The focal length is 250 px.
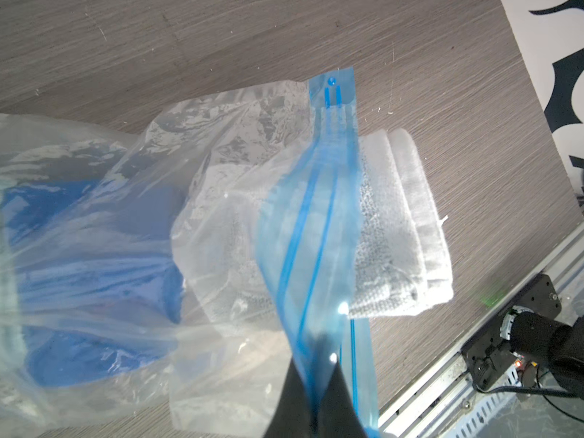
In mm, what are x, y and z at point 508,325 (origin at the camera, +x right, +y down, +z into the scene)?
(329, 152, 353)

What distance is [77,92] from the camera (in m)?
0.259

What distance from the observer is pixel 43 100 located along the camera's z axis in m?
0.253

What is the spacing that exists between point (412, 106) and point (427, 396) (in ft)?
1.273

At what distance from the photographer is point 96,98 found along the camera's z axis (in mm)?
262

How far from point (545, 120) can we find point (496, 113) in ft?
0.379

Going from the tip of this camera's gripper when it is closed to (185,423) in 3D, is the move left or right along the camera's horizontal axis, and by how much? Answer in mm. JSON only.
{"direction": "left", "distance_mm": 121}

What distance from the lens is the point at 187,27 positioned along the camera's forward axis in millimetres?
279

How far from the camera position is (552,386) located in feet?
1.133

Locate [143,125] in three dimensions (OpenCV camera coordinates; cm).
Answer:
(-15.6, -9.3, 27.0)

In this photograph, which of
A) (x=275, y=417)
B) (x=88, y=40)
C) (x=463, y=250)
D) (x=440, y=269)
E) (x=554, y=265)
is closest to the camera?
(x=275, y=417)

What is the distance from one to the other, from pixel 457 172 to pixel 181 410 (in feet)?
1.496

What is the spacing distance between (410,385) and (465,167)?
1.016ft

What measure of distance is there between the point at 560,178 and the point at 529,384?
33.0 cm

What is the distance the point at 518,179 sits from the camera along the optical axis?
0.378 meters

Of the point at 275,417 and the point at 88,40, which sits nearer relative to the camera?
the point at 275,417

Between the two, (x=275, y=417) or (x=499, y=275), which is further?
(x=499, y=275)

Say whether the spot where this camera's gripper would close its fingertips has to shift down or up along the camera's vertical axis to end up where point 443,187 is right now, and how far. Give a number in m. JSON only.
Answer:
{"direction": "up", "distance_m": 0.092}

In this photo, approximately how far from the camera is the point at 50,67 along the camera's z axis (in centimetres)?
25.4

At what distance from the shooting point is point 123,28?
10.52 inches

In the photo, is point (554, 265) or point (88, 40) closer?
point (88, 40)

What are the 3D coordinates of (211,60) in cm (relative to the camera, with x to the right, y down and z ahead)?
(-9.2, -17.1, 28.4)

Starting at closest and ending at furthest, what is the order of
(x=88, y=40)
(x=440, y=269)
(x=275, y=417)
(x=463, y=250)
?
(x=275, y=417) < (x=440, y=269) < (x=88, y=40) < (x=463, y=250)

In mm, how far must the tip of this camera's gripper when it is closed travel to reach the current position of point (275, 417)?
36

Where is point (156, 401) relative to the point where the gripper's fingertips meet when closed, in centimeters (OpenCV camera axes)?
(-15.0, 13.4, 18.2)

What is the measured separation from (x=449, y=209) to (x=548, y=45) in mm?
340

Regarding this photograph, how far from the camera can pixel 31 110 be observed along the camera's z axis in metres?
0.251
